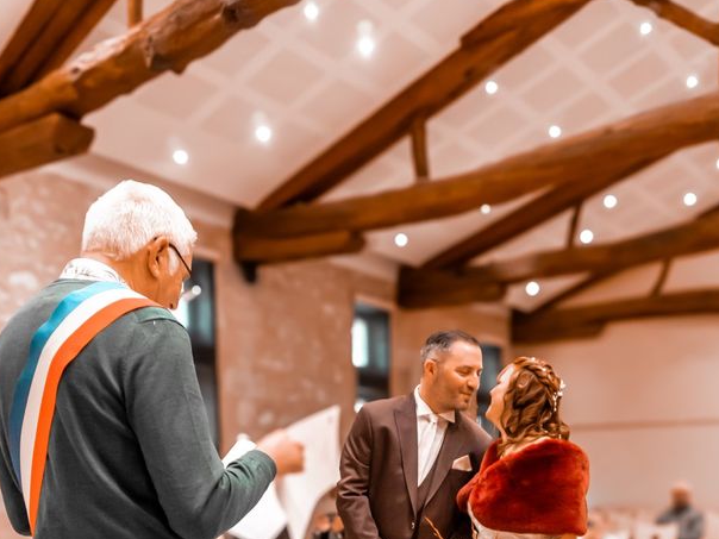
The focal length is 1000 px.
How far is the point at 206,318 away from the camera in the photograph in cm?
897

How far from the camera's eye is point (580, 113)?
9173mm

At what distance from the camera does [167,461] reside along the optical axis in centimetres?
155

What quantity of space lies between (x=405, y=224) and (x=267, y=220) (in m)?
1.46

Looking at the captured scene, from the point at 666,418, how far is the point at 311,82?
752 centimetres

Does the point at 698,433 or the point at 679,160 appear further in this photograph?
the point at 698,433

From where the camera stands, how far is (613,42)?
830cm

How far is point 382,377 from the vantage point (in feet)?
36.7

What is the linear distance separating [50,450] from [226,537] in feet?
14.6

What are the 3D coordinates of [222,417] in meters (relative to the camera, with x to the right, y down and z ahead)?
(-1.20, 1.29, 8.78)

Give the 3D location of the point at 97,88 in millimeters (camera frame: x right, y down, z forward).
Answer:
(-1440, -993, 5506)

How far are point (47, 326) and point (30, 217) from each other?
5974 millimetres

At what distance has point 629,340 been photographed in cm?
1341

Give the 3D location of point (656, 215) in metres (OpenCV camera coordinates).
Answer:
(3.47, -0.63, 11.69)

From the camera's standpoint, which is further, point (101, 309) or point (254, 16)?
point (254, 16)

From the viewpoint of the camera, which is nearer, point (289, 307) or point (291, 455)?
point (291, 455)

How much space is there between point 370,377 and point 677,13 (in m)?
5.43

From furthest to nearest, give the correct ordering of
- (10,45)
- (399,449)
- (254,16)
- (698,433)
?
(698,433) > (10,45) > (254,16) > (399,449)

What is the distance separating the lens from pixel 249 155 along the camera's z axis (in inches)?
333

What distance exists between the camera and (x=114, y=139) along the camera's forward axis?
7.55m

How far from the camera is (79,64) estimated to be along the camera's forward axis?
5.56 m

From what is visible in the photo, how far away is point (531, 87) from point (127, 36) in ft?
14.2

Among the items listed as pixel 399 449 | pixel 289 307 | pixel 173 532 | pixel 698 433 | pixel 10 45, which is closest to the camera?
pixel 173 532
